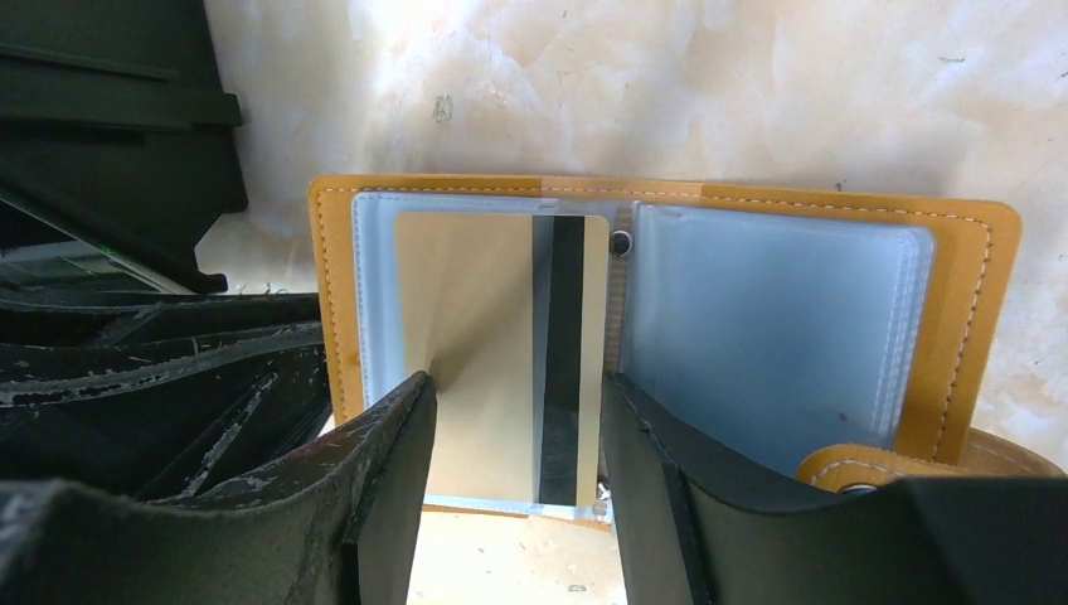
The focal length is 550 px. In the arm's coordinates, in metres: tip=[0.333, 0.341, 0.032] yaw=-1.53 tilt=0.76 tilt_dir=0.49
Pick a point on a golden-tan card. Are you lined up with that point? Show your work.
Golden-tan card: at (477, 328)
Where the gripper would land if lowered vertically: (519, 381)
Error right in the image ~ -0.008 m
Error up in the image ~ 0.015 m
Image right, in the arm's axes = (cos(yaw), sin(yaw)) = (cos(-1.53), sin(-1.53)) = (0.041, -0.999)
Image up, in the arm's axes = (-sin(yaw), cos(yaw)) = (0.999, 0.041)
Move = error right * image right + error up * image up = -0.008 * (0.041, -0.999) + 0.015 * (0.999, 0.041) = (0.015, 0.009) m
Goal = tip + move = (0.333, 0.341) + (0.015, 0.009) = (0.348, 0.350) m
Distance to move = sqrt(0.015**2 + 0.009**2) = 0.017 m
Lined up (within 0.02 m)? 0.017 < 0.02, so yes
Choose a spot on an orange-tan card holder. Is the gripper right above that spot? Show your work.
Orange-tan card holder: at (970, 315)
Where the gripper would land if lowered vertically: (519, 381)
Error right in the image ~ 0.099 m
Error up in the image ~ 0.027 m
Image right, in the arm's axes = (cos(yaw), sin(yaw)) = (cos(-1.53), sin(-1.53)) = (0.041, -0.999)
Image up, in the arm's axes = (-sin(yaw), cos(yaw)) = (0.999, 0.041)
Move = error right * image right + error up * image up = 0.099 * (0.041, -0.999) + 0.027 * (0.999, 0.041) = (0.031, -0.098) m
Goal = tip + move = (0.333, 0.341) + (0.031, -0.098) = (0.364, 0.243) m
Distance to move = sqrt(0.031**2 + (-0.098)**2) = 0.103 m
Lined up (within 0.02 m)? 0.103 >= 0.02, so no
